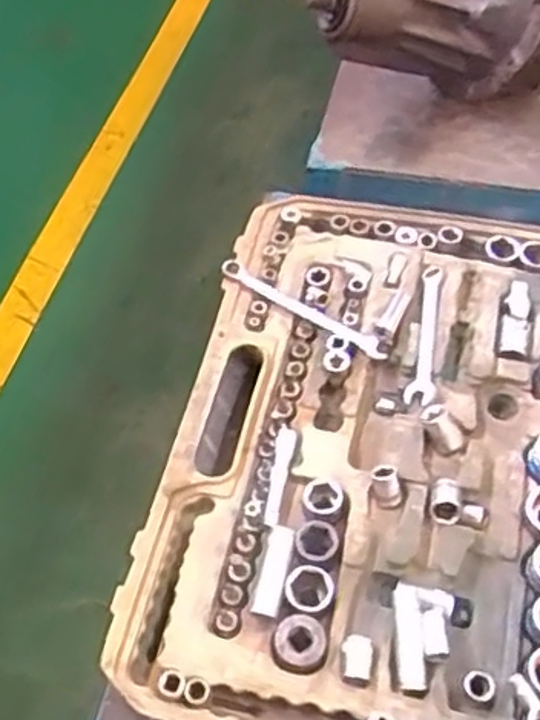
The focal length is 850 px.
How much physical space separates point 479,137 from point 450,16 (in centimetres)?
12.6

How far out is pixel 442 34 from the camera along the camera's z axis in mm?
839

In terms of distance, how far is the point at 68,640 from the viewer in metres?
1.277

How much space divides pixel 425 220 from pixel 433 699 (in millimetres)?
408

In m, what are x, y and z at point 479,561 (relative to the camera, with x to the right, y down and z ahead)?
(0.149, 0.144, 0.612)

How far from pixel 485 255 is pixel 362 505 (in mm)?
269

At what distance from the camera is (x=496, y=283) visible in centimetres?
73.0

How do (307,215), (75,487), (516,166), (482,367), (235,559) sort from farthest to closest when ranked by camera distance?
(75,487) > (516,166) > (307,215) > (482,367) > (235,559)

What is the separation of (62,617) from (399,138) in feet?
2.884

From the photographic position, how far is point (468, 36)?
2.765ft

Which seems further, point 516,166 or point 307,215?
point 516,166

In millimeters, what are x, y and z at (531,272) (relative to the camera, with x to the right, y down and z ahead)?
(223, -75, 740)

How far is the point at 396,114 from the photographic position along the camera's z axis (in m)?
0.900

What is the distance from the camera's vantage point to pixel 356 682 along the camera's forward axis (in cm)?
55.3

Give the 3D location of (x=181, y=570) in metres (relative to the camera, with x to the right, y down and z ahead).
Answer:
(-0.063, 0.151, 0.604)

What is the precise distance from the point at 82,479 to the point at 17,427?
0.762 feet

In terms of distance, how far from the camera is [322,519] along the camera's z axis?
61.6 centimetres

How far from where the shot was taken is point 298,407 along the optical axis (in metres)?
0.678

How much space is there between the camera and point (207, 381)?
0.673 metres

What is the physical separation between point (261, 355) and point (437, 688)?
288mm

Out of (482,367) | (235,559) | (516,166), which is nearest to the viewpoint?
(235,559)

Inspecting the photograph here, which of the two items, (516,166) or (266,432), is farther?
(516,166)

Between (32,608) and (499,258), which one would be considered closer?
(499,258)
